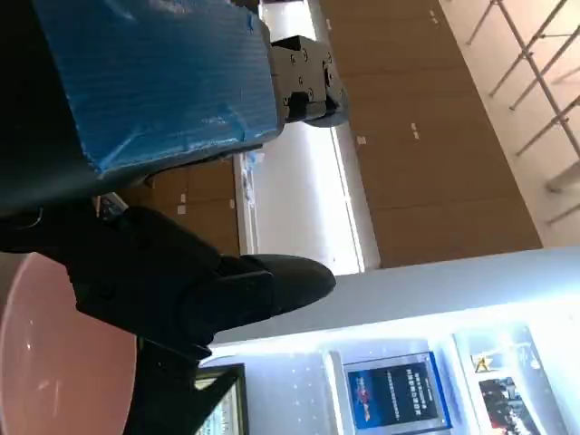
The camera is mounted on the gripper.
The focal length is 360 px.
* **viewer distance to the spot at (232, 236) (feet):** 6
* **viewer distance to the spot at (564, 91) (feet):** 8
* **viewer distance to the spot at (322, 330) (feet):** 3
